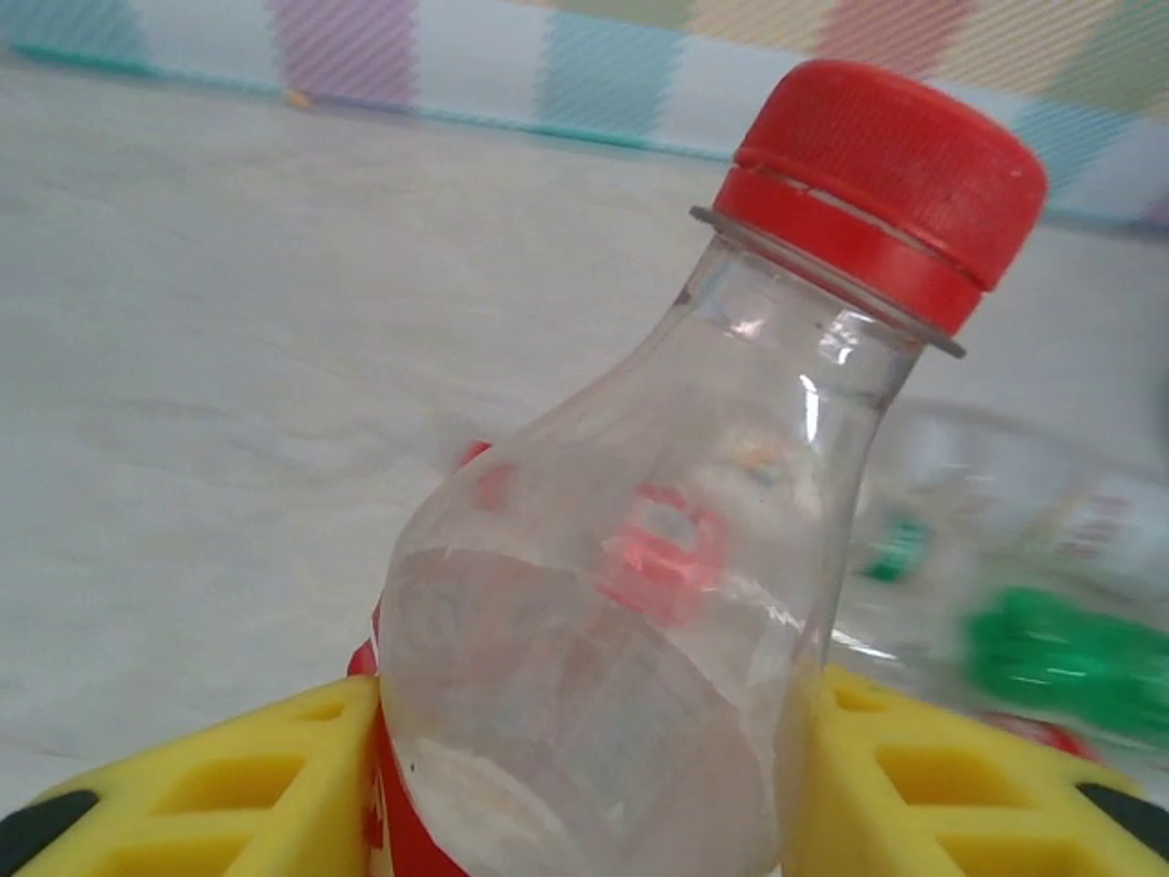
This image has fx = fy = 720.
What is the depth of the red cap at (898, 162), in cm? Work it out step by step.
Physical size ≈ 2.0 cm
Endpoints: (838, 274), (938, 89)
Apparent size = √((938 − 838)² + (274 − 89)²) = 210 px
Depth = focal length × physical size / apparent size = 720 × 2.0 / 210 = 6.9 cm
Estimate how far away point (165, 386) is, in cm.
38.1
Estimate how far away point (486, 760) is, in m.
0.072
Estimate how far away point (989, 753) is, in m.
0.068
